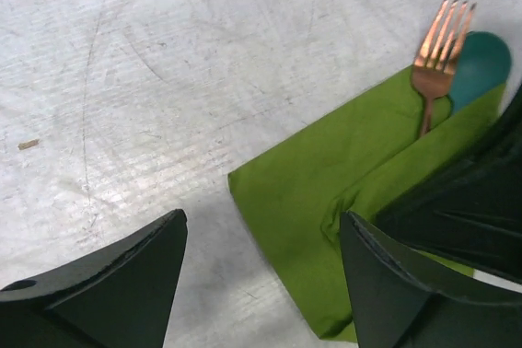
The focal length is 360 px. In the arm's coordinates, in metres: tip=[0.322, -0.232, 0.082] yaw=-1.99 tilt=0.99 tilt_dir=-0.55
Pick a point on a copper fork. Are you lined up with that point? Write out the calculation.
Copper fork: pixel (436, 61)
Going straight down, the gripper lands at: (247, 215)
Gap right in the picture ~ 0.121 m
Gap up in the picture ~ 0.100 m
Picture right, in the arm's axes = (cos(yaw), sin(yaw)) = (cos(-1.99), sin(-1.99)) = (-0.407, -0.913)
Picture up, in the arm's axes = (-sin(yaw), cos(yaw)) = (0.913, -0.407)
Move = gap right * picture right + gap up * picture up = 0.121 * (-0.407, -0.913) + 0.100 * (0.913, -0.407) = (0.042, -0.151) m
Target = tip + move = (0.322, -0.232) + (0.042, -0.151) = (0.364, -0.383) m
Distance to move = sqrt(0.042**2 + (-0.151)**2) = 0.157 m
Lined up (within 0.02 m)? 0.157 >= 0.02, so no
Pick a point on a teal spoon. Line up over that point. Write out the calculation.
Teal spoon: pixel (483, 68)
Going straight down, the gripper lands at: (247, 215)
Gap right in the picture ~ 0.150 m
Gap up in the picture ~ 0.095 m
Picture right, in the arm's axes = (cos(yaw), sin(yaw)) = (cos(-1.99), sin(-1.99)) = (-0.407, -0.913)
Picture up, in the arm's axes = (-sin(yaw), cos(yaw)) = (0.913, -0.407)
Move = gap right * picture right + gap up * picture up = 0.150 * (-0.407, -0.913) + 0.095 * (0.913, -0.407) = (0.026, -0.176) m
Target = tip + move = (0.322, -0.232) + (0.026, -0.176) = (0.348, -0.408) m
Distance to move = sqrt(0.026**2 + (-0.176)**2) = 0.178 m
Lined up before moving (within 0.02 m)? 0.178 >= 0.02, so no
